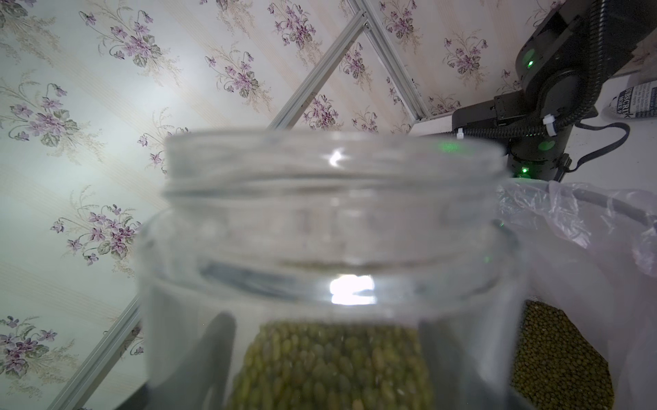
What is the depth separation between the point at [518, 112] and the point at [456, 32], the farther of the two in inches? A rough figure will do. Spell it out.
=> fifteen inches
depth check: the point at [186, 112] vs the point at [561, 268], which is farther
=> the point at [186, 112]
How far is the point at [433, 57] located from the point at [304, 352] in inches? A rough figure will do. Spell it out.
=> thirty-five inches
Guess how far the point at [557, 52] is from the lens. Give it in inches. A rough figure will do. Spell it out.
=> eight inches
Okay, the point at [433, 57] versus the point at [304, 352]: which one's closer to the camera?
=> the point at [304, 352]
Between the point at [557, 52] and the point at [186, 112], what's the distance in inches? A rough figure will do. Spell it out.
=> twenty-five inches
